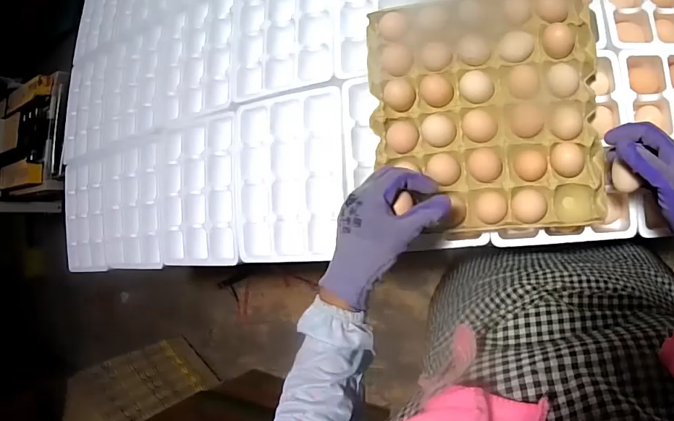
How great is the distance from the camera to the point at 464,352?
0.922 ft

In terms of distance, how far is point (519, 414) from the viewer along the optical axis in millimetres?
221

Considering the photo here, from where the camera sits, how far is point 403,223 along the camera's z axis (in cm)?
41.8

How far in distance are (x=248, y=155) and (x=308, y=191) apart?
12.6 cm

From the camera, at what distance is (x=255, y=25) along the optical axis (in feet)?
2.247

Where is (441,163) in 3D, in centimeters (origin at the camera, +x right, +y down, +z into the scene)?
(12.2, -5.5, 51.0)

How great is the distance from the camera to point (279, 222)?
66.0 cm

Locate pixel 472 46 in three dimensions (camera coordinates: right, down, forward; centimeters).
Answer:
(15.1, -19.8, 48.6)

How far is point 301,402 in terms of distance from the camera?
38.0 cm

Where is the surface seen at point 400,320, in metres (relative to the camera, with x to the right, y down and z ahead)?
(0.195, 0.349, 1.377)

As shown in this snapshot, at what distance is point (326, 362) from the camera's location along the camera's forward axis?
0.389 meters

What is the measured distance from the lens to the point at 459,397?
8.72 inches

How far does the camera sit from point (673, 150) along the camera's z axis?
0.318 metres
